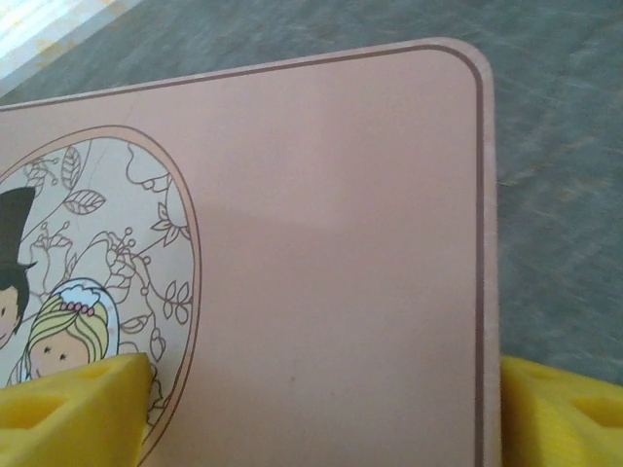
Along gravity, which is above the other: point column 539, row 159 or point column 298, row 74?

Point column 298, row 74.

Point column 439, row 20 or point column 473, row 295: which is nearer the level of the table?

Point column 439, row 20.

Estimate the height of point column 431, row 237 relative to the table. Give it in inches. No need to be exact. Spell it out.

Three inches.

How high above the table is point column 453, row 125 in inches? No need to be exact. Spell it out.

Three inches.

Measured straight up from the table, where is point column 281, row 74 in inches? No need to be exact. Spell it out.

Three inches.

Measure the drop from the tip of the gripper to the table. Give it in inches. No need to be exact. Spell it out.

Three inches.

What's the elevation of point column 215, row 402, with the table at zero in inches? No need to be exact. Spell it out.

Three inches.

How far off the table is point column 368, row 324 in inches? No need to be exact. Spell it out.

Three inches.

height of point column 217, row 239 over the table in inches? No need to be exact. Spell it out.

Three inches.

